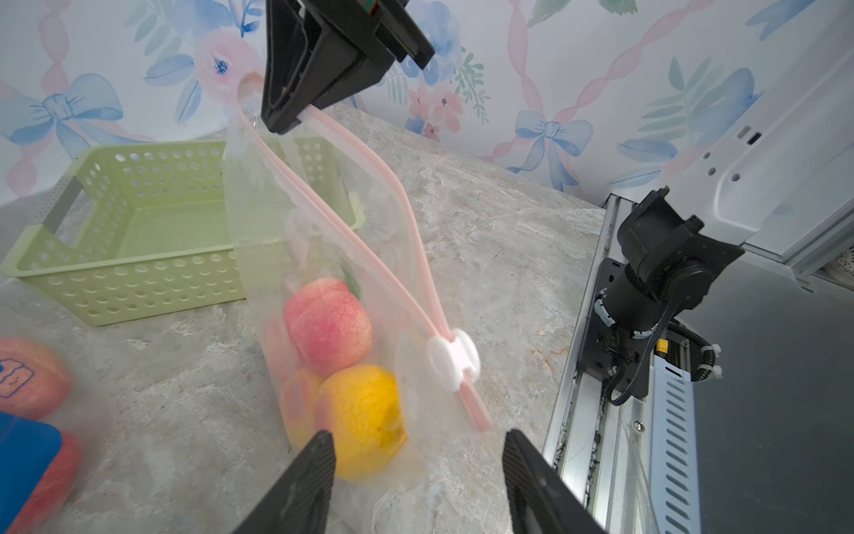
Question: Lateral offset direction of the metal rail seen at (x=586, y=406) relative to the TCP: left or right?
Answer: Right!

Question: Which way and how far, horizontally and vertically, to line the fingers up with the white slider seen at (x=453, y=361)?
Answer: 11 mm right and 15 mm up should do it.

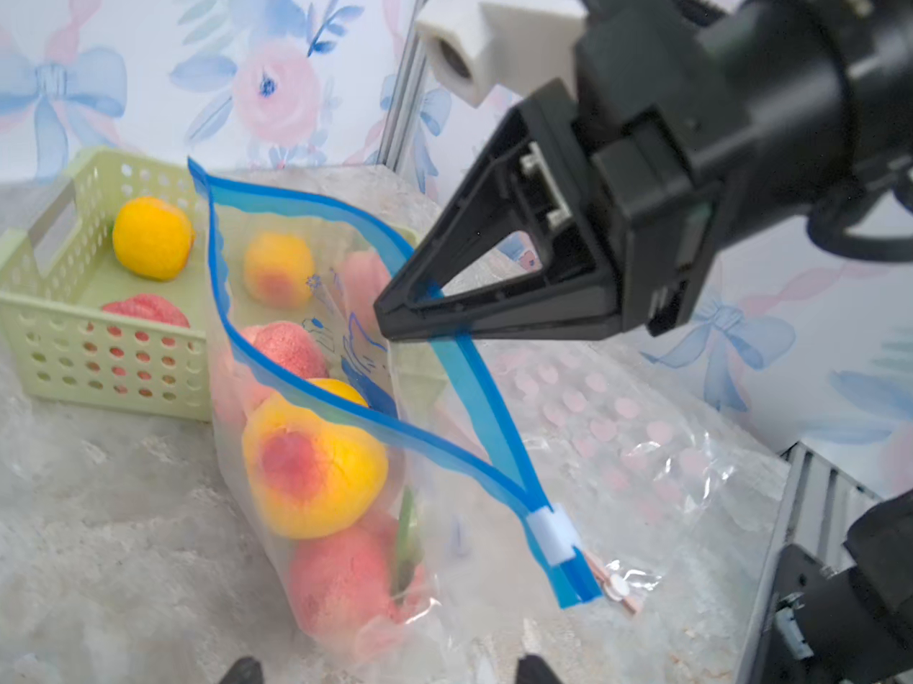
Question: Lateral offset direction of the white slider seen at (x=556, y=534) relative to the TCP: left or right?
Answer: Right!

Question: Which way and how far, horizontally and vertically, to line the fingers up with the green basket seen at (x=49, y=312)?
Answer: 192 mm left and 7 mm up should do it.

